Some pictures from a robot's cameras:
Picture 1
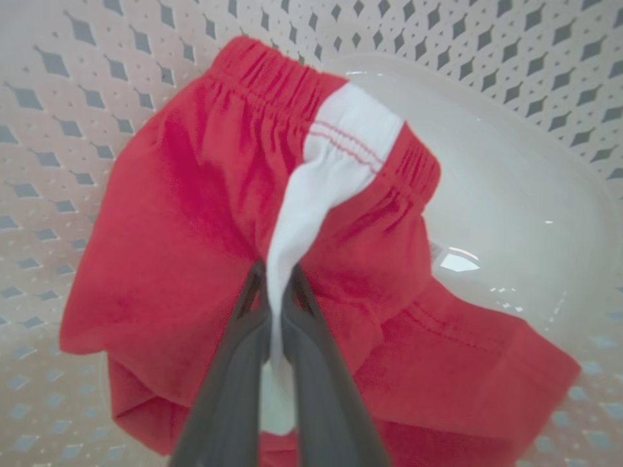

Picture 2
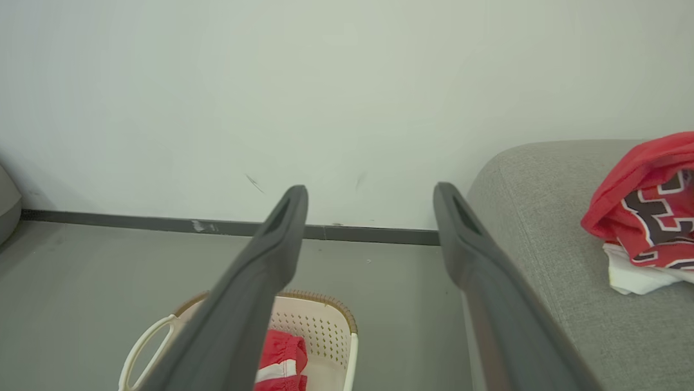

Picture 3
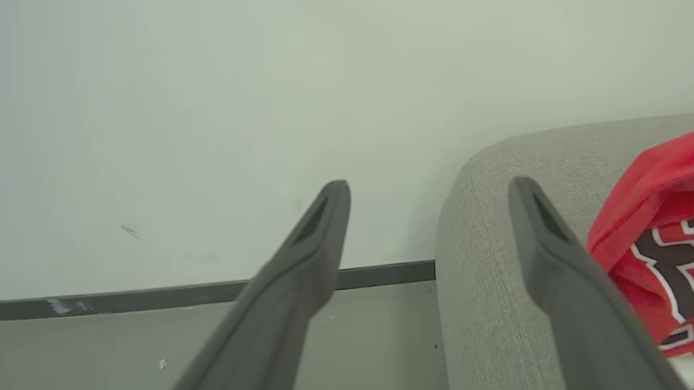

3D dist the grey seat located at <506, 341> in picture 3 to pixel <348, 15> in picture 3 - 0.36 metres.
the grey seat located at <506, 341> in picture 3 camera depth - 0.23 metres.
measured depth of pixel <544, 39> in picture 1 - 0.11 metres.
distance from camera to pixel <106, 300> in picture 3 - 0.75 metres.
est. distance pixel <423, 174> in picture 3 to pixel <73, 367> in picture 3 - 0.62 metres.
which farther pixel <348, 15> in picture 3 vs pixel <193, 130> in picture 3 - Pixel <193, 130> in picture 3.
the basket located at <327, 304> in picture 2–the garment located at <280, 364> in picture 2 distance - 0.11 metres.
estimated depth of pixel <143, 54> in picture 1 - 0.10 metres.
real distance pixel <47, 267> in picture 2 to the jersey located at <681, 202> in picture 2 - 1.19 metres.
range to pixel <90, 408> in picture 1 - 0.14 metres.
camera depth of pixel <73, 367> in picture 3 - 0.68 metres.
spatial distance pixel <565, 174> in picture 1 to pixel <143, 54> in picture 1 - 0.18 metres.
